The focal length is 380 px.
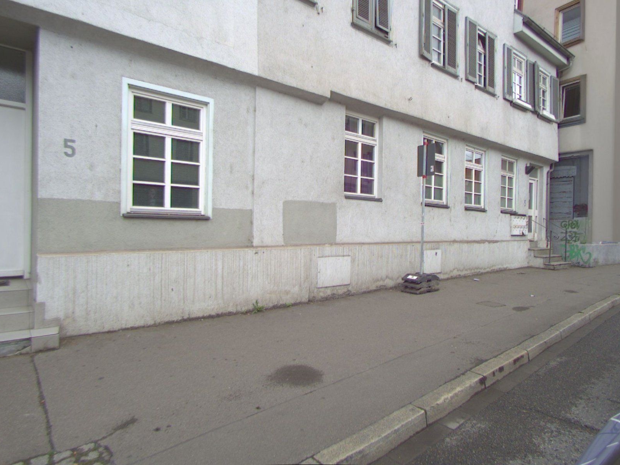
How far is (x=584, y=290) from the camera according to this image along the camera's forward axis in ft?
27.3

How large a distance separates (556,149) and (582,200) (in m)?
2.00

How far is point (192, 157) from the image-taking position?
551cm

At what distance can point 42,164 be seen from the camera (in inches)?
172

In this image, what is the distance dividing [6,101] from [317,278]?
495 centimetres

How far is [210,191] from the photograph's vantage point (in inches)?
223

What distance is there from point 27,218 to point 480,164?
1025cm

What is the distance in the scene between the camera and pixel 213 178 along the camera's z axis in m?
5.66

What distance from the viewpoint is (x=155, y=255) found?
16.4 ft

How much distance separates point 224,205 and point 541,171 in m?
12.3

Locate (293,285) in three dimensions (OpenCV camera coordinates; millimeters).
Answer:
(-275, 841, 6343)

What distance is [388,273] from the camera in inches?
315

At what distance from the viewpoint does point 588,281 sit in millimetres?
9361

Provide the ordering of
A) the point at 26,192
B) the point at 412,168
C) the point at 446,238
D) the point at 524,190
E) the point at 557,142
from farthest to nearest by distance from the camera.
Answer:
the point at 557,142 → the point at 524,190 → the point at 446,238 → the point at 412,168 → the point at 26,192

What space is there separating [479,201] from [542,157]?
13.9ft

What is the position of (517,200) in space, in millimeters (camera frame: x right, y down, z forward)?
(6638, -974, 12218)

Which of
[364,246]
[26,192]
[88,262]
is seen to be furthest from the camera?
[364,246]

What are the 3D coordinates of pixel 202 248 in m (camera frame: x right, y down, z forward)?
(-1.53, 0.22, 5.47)

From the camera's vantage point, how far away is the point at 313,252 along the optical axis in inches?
263

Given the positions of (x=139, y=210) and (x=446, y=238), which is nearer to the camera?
(x=139, y=210)

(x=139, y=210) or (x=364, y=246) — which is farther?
(x=364, y=246)

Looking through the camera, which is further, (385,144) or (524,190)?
(524,190)

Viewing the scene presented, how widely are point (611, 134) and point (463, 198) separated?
25.8ft
